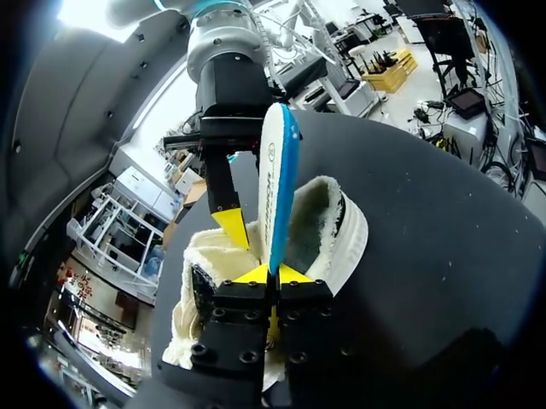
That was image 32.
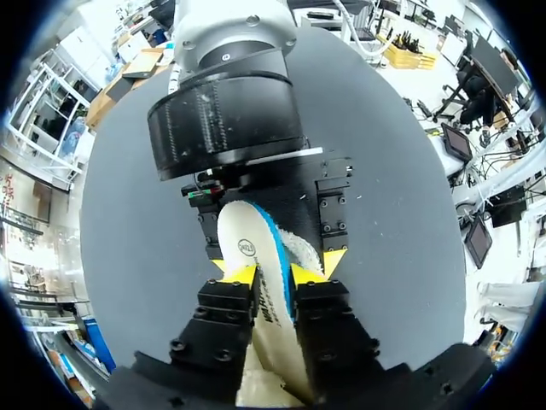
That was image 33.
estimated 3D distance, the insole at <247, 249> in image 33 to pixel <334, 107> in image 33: 20.5 cm
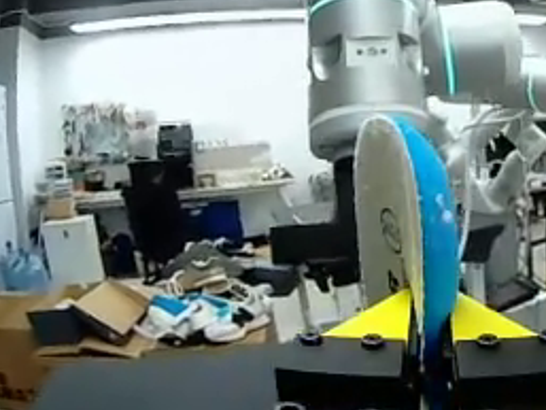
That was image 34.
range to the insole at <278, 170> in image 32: 8.7 cm
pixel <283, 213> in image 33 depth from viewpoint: 18.1 cm
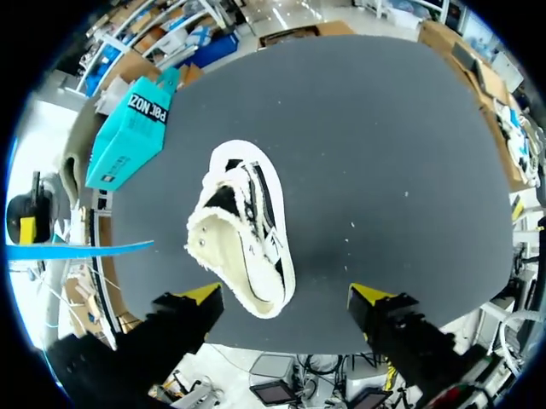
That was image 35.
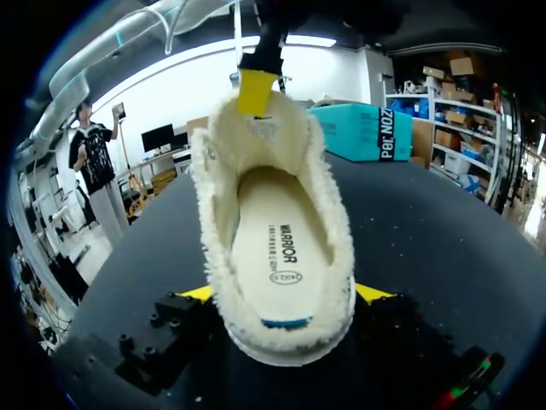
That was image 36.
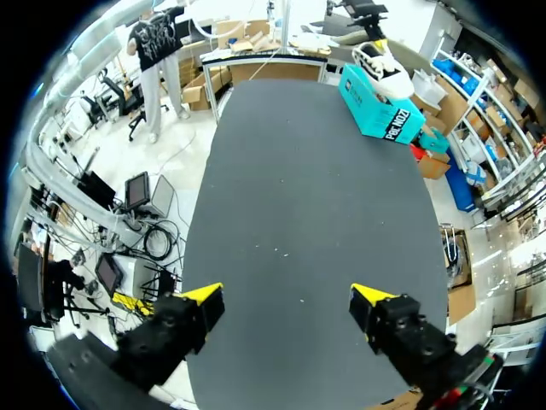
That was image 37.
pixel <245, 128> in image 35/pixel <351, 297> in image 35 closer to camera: pixel <351, 297> in image 35
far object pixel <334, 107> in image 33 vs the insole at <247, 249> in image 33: pixel <334, 107> in image 33
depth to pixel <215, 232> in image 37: 36.2 cm
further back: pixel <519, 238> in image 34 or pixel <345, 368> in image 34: pixel <519, 238> in image 34
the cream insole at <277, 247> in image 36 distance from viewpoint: 10.4 cm
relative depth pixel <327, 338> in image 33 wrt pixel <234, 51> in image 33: -2.3 cm
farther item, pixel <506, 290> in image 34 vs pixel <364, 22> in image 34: pixel <506, 290> in image 34
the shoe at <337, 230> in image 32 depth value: 12.1 cm
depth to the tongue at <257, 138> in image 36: 13.3 cm
